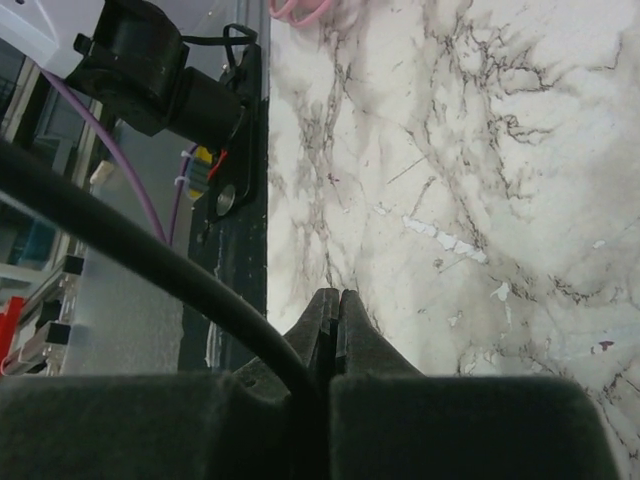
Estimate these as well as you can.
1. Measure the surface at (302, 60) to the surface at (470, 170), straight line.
234mm.
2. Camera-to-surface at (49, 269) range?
1935mm.
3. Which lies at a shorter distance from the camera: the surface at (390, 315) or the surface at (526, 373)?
The surface at (526, 373).
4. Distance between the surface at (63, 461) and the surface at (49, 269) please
2216mm.
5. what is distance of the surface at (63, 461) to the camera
31mm.
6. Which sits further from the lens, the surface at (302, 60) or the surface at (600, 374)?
The surface at (302, 60).
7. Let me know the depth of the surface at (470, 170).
219mm.
